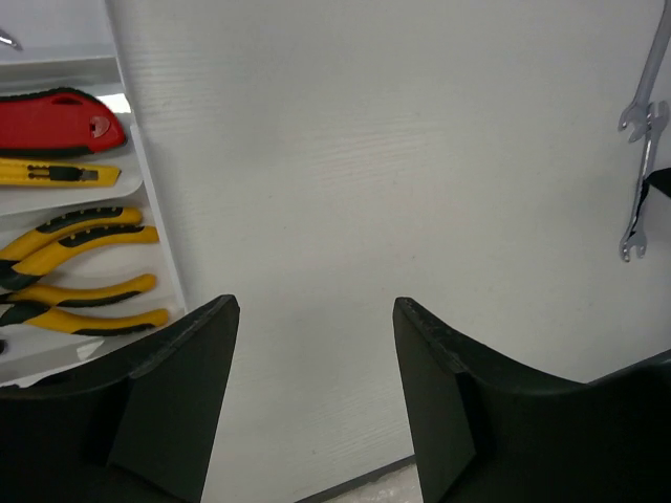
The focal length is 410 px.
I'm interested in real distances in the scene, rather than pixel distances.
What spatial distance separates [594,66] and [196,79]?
372 mm

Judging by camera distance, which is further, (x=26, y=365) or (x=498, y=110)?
(x=498, y=110)

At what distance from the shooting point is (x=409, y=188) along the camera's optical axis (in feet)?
1.14

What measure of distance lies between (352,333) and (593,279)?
0.916ft

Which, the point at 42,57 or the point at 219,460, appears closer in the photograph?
the point at 42,57

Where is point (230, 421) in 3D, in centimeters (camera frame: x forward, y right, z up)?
(32.7, -8.1, -13.1)

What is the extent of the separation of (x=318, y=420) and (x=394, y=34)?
0.33 meters

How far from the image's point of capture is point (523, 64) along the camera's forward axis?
366 mm

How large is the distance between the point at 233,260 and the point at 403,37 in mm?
222

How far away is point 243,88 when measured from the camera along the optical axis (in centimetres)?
29.3

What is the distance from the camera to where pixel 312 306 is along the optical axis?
0.34m

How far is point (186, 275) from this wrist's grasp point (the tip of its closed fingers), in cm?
18.0

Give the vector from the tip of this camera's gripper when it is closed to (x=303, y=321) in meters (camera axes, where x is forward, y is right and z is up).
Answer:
(0.185, -0.017, -0.034)

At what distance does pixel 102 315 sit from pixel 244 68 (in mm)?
199

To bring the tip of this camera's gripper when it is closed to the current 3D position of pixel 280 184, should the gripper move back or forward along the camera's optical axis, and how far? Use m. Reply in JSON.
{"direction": "forward", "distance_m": 0.162}

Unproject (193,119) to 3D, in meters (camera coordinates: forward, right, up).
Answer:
(0.285, -0.096, 0.097)

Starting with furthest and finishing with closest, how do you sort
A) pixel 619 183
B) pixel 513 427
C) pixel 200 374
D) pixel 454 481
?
1. pixel 619 183
2. pixel 200 374
3. pixel 454 481
4. pixel 513 427

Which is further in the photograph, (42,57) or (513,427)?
(42,57)

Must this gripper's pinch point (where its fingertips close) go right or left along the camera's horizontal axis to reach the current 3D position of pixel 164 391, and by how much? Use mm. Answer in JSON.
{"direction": "left", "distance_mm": 30}

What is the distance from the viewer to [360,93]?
321 millimetres

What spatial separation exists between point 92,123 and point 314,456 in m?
0.31

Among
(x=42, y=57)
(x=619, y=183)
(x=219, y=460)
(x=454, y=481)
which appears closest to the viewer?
(x=454, y=481)

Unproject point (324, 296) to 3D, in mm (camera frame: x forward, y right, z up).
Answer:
(337, -6, -31)

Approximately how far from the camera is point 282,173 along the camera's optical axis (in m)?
0.31

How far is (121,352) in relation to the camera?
0.302 feet

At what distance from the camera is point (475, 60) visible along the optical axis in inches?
13.77

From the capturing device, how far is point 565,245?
415 mm
